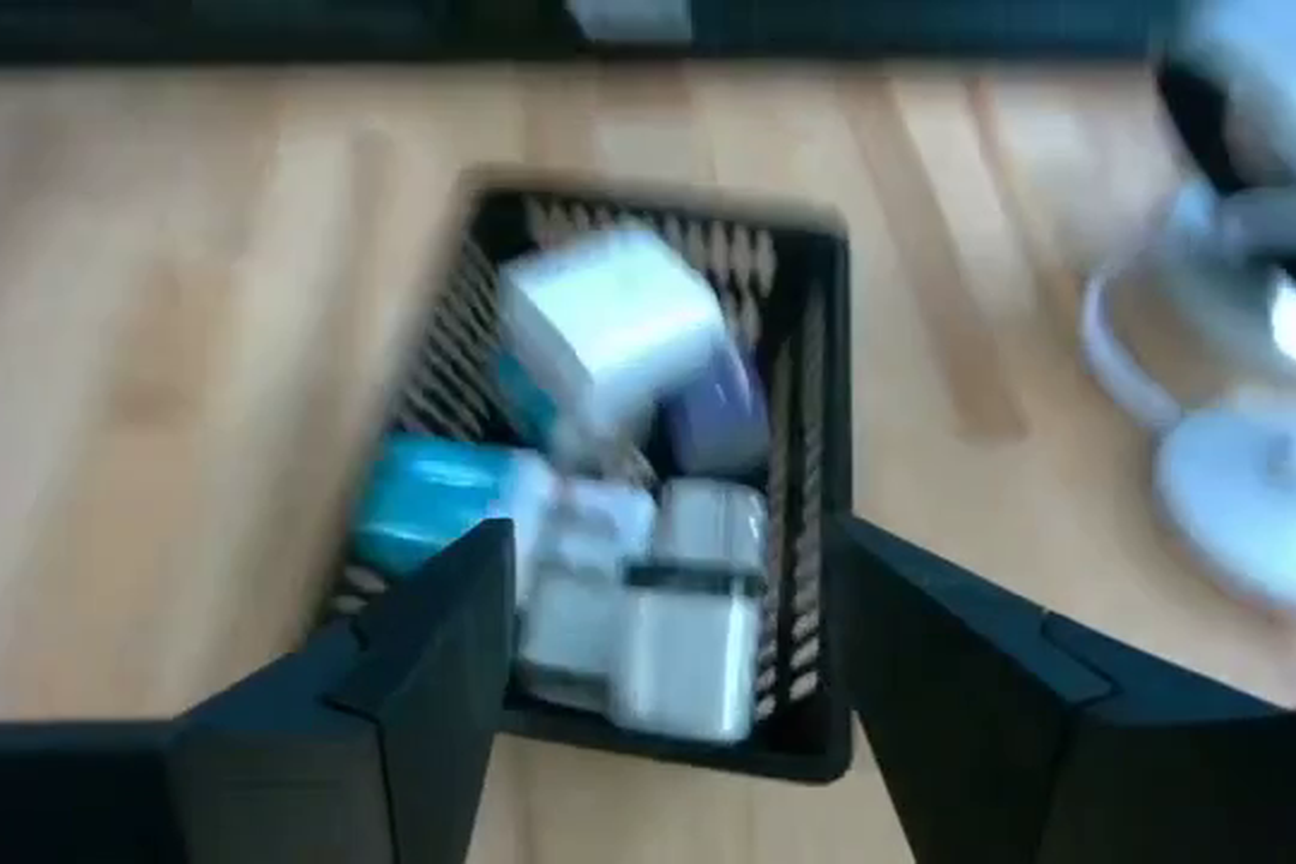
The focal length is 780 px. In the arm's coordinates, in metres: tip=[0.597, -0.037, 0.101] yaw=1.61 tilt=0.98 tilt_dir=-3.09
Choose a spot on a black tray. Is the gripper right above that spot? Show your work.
Black tray: at (807, 483)
Spot straight below the gripper: (669, 676)
Offset right in the image ~ 0.036 m
Offset up in the image ~ 0.050 m
Image right, in the arm's axes = (cos(yaw), sin(yaw)) = (cos(1.61), sin(1.61)) = (-0.039, 0.999)
Image up, in the arm's axes = (-sin(yaw), cos(yaw)) = (-0.999, -0.039)
Move = offset right * image right + offset up * image up = 0.036 * (-0.039, 0.999) + 0.050 * (-0.999, -0.039) = (-0.051, 0.034) m
New position = tip + move = (0.597, -0.037) + (-0.051, 0.034) = (0.546, -0.003) m
Length of the move = sqrt((-0.051)**2 + 0.034**2) = 0.061 m
Lined up (within 0.02 m)? 0.061 >= 0.02, so no
